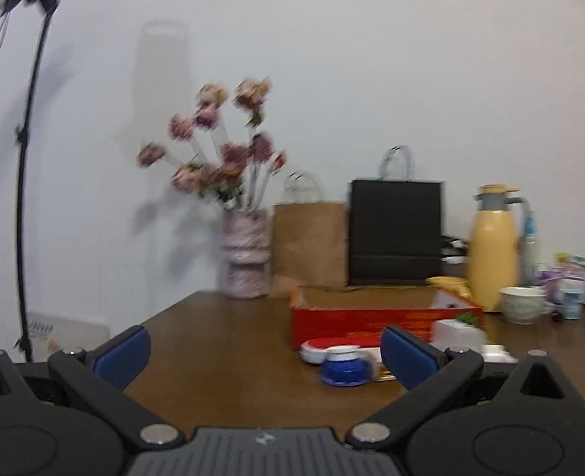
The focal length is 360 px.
Which is farther from the spot the photo was taken from, the spot at column 282, row 407 or the spot at column 186, row 28?
Answer:
The more distant is the spot at column 186, row 28.
How far is the spot at column 150, row 89 from me, looking through this camera?
Answer:
Approximately 106.4 cm.
Find the distance between the spot at column 191, row 240 and the camera.
Answer:
107.1 cm, roughly.
How distant is the spot at column 147, row 291 from the spot at column 334, row 72?
Answer:
~90.5 cm
Please tell me the depth of the spot at column 334, row 72 as seen from the camera.
Answer:
It's roughly 102.3 cm from the lens.
